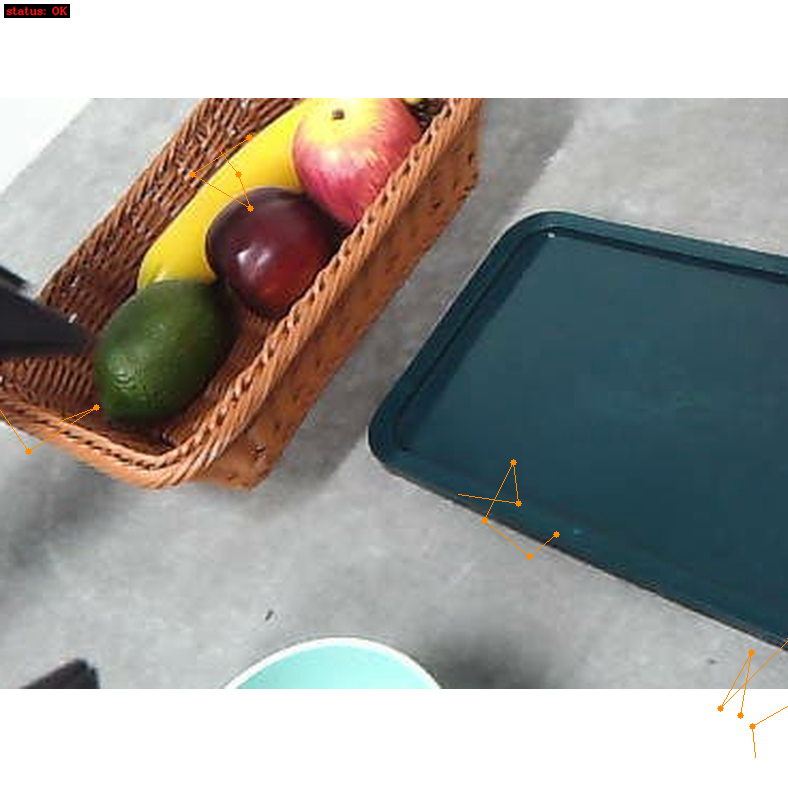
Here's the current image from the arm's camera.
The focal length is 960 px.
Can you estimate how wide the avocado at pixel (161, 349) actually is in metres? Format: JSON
{"estimate_m": 0.067}
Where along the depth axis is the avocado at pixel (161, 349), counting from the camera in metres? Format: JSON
{"estimate_m": 0.495}
